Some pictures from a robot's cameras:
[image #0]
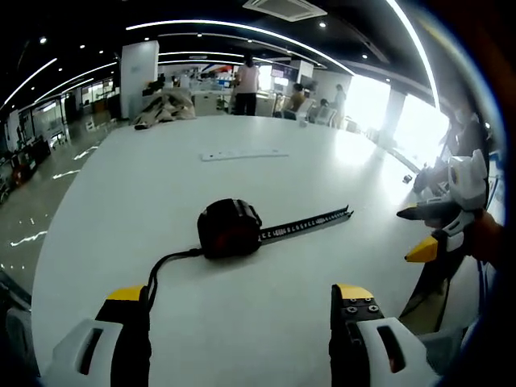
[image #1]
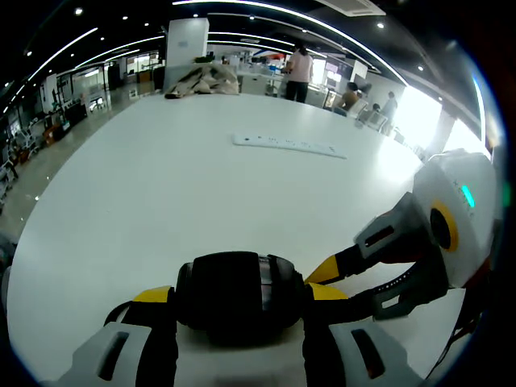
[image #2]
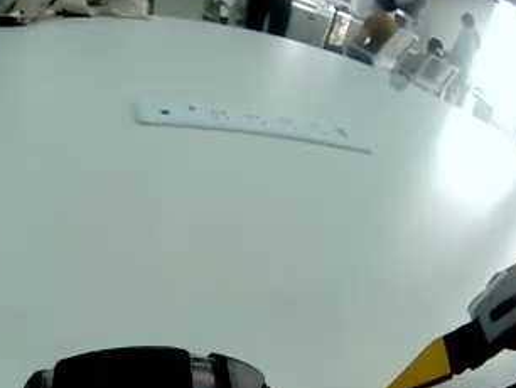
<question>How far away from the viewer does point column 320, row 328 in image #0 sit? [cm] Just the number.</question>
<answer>17.5</answer>
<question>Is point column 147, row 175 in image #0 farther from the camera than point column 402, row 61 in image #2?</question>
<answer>no</answer>
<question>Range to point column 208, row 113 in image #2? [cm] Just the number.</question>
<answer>37.9</answer>
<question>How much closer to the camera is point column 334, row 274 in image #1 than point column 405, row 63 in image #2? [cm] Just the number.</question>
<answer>297.1</answer>
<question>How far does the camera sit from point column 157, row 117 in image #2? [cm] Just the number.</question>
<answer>34.2</answer>
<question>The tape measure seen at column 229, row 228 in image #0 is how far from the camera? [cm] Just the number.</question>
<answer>20.4</answer>
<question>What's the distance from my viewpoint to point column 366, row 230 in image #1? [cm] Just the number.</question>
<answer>11.4</answer>
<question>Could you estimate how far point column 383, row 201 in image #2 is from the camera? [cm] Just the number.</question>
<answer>35.9</answer>
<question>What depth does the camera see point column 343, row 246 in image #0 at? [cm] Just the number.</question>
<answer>29.2</answer>
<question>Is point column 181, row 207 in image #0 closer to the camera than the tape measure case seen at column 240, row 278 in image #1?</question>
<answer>no</answer>
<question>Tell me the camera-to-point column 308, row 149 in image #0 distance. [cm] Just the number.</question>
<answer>67.0</answer>
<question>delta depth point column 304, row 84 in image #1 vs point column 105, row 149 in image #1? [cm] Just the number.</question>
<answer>181.4</answer>
